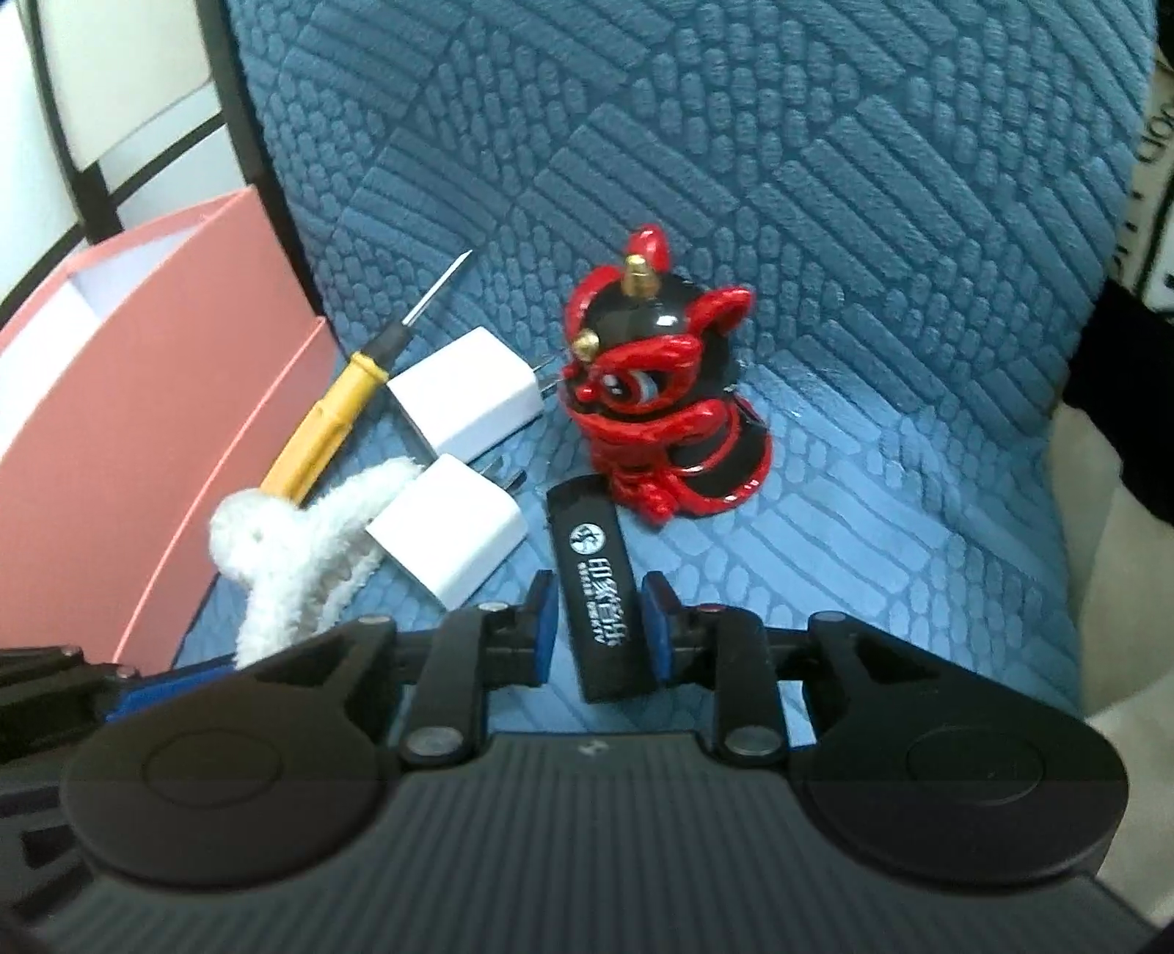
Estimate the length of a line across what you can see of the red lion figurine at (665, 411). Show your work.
True size ≈ 9.8 cm
Opposite edges: (644, 227), (677, 512)
Size in pixels = √((677 − 644)² + (512 − 227)²) = 287 px
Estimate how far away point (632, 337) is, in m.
0.153
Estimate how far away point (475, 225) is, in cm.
21.9
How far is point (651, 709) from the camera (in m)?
0.155
